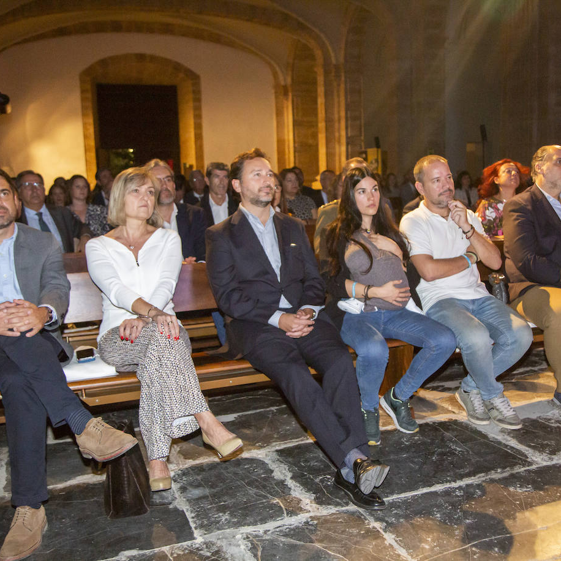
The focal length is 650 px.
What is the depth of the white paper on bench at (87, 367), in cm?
287.7
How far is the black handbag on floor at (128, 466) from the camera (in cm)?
247.9
